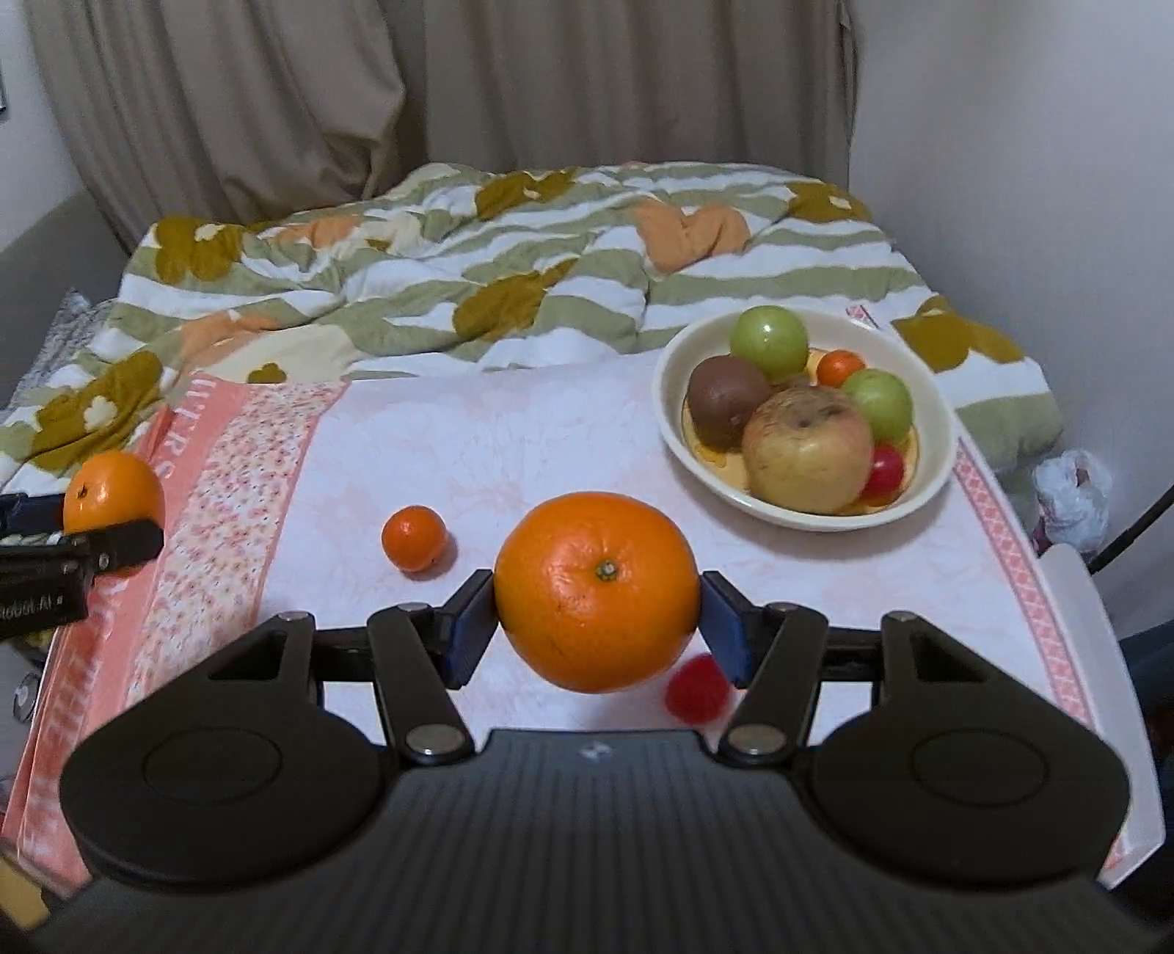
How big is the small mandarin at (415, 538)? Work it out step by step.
True size ≈ 3.5 cm
Edge pixels: (395, 512), (434, 564)
Size in the image = √((434 - 395)² + (564 - 512)²) = 65 px
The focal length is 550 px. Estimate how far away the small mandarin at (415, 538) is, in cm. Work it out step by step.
Depth = focal length · true size / size in the image = 550 · 3.5 / 65 = 29.6 cm
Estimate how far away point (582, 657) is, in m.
0.12
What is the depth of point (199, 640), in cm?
27.0
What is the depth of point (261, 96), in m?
0.94
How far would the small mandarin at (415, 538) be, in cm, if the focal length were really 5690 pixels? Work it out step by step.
Depth = focal length · true size / size in the image = 5690 · 3.5 / 65 = 306.4 cm
